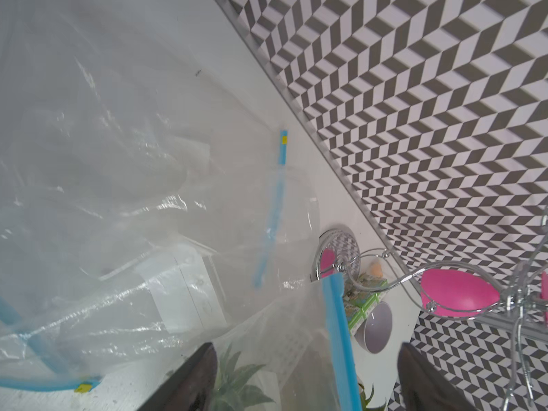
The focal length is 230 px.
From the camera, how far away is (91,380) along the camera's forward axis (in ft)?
0.958

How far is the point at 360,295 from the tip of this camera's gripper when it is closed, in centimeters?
47.2

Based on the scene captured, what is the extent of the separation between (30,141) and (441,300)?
2.052ft

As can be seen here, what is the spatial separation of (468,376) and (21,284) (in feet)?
3.209

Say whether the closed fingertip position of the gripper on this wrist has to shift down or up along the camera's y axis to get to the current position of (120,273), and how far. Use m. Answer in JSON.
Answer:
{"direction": "down", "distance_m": 0.030}

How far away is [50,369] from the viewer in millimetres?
274

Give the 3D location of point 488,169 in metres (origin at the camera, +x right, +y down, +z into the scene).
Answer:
(0.340, -0.053, 0.343)

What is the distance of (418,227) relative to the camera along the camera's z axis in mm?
526

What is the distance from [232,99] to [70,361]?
41.0cm

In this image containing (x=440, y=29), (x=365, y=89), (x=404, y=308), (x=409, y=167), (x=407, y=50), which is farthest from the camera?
(x=404, y=308)

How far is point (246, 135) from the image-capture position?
0.427 metres

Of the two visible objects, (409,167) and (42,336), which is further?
(409,167)

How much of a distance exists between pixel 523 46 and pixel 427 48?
9.3 cm

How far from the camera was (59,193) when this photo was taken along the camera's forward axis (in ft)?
0.927

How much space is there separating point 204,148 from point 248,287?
0.768 feet

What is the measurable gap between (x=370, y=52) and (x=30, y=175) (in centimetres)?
44.2

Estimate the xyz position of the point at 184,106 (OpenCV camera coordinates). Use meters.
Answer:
(-0.133, -0.140, 0.365)

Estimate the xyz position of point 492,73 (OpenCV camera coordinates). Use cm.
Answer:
(26.3, -14.9, 26.5)

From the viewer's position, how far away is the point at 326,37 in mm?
350

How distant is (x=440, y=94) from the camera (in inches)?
12.29

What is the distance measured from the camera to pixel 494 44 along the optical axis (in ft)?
0.812

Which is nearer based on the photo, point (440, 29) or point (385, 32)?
point (440, 29)

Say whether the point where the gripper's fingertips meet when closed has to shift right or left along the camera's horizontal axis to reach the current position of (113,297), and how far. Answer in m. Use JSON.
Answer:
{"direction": "left", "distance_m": 0.213}

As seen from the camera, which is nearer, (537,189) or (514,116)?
(514,116)

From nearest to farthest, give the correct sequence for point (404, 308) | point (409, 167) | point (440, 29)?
point (440, 29) → point (409, 167) → point (404, 308)

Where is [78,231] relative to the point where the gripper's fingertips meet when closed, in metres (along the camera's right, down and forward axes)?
(-0.239, -0.024, 0.197)

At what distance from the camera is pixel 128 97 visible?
325 mm
